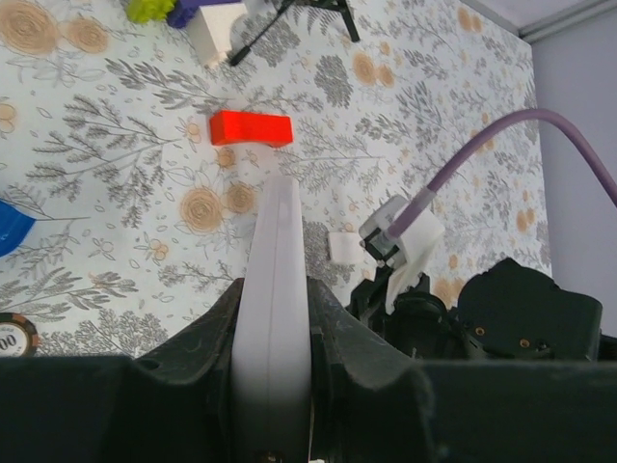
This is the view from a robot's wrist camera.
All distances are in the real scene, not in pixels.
If I drew a straight line from the spot at (150,308) to the spot at (266,94), how long would it be?

approximately 0.234 m

Say which is more distant from the camera: the spot at (266,94) or the spot at (592,81).

the spot at (592,81)

Let me know the depth of the spot at (204,130).

approximately 0.367 m

Quick one: the spot at (223,423) nearer the lens than the spot at (66,42)? Yes or no?

yes

Which of the spot at (150,308) and the spot at (314,96) is at the greater distance from the camera?

the spot at (314,96)

